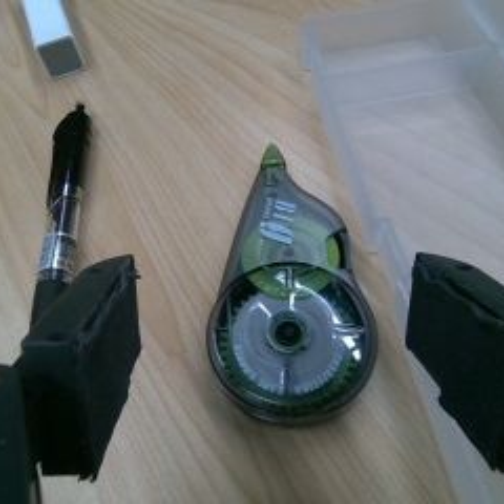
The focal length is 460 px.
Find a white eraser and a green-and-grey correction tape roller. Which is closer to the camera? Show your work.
White eraser: pixel (53, 43), depth: about 21.6 cm
Green-and-grey correction tape roller: pixel (292, 332), depth: about 13.2 cm
Depths: 13.2 < 21.6
Closer: green-and-grey correction tape roller
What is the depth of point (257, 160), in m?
0.188
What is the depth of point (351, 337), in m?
0.131
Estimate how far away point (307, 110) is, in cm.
20.1
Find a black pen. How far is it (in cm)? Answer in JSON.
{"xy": [72, 131], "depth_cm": 19.4}
